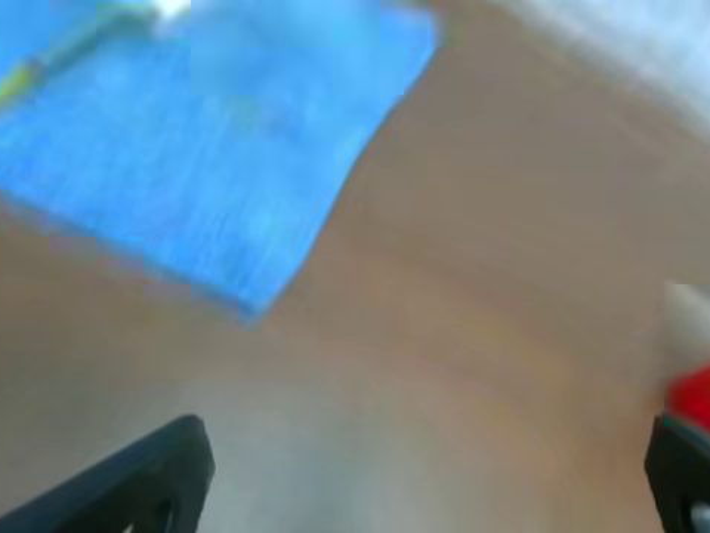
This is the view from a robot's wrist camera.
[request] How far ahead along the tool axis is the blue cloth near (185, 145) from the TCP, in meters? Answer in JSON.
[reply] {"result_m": 0.183}
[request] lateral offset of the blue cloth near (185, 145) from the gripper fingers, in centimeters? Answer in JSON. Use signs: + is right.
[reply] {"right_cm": -13.8}
